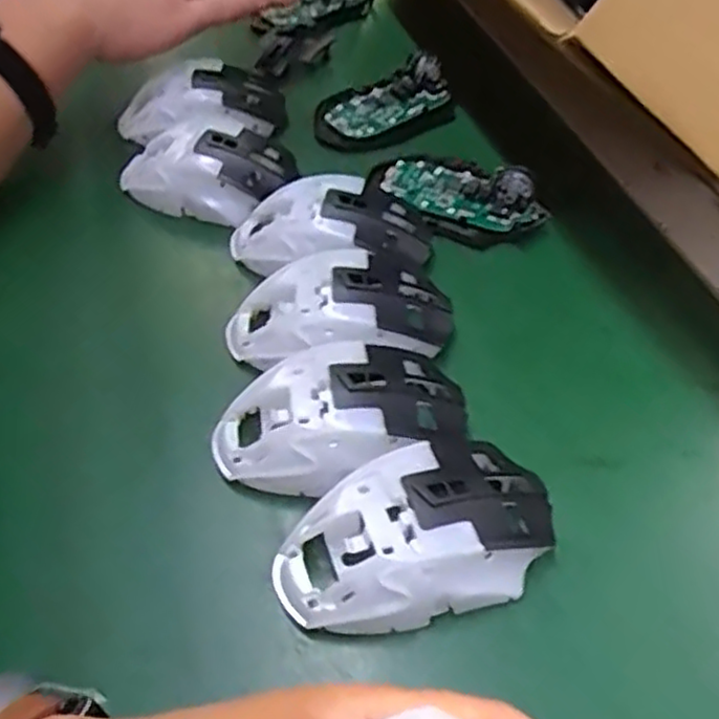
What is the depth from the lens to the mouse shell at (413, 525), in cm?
29.6
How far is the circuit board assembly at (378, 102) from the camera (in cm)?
51.2
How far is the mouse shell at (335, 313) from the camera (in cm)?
37.8
